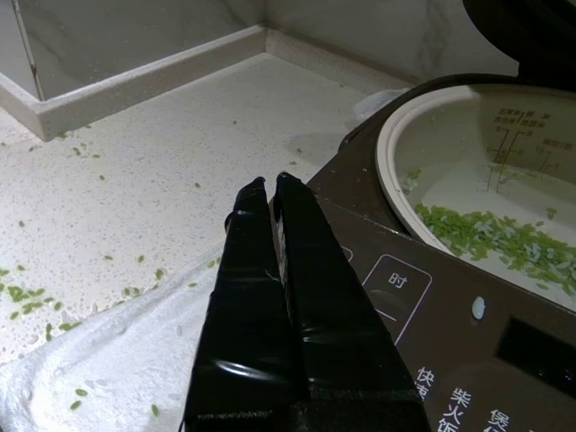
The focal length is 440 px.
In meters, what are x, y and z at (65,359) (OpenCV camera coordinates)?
(-0.164, 0.106, 0.311)

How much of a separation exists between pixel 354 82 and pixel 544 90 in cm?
36.4

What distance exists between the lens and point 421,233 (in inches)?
9.00

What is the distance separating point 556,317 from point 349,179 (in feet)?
0.431

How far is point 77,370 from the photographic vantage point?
0.306m

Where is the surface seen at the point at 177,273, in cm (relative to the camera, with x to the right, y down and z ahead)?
(-9.8, 5.2, 38.6)

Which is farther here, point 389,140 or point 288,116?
point 288,116

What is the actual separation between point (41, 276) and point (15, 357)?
0.255 ft

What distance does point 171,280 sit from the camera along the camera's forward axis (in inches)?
14.84

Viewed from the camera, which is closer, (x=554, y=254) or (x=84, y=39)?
(x=554, y=254)

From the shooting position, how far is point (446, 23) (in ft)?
1.894

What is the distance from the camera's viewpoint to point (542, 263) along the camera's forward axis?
0.349m

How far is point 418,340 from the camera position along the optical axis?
0.143 meters

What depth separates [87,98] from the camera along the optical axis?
525mm

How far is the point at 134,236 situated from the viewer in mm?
415

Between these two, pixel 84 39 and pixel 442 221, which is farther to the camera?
pixel 84 39

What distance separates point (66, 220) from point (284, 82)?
0.396 metres

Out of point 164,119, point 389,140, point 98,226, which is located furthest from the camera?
point 164,119

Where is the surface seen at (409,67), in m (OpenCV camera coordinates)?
(0.169, -0.207, 0.633)

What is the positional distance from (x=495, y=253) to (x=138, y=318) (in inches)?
11.10

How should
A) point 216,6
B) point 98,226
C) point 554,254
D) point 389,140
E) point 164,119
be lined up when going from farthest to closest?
point 216,6 → point 164,119 → point 98,226 → point 554,254 → point 389,140

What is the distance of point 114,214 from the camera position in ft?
1.422

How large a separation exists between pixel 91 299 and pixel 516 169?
1.212ft
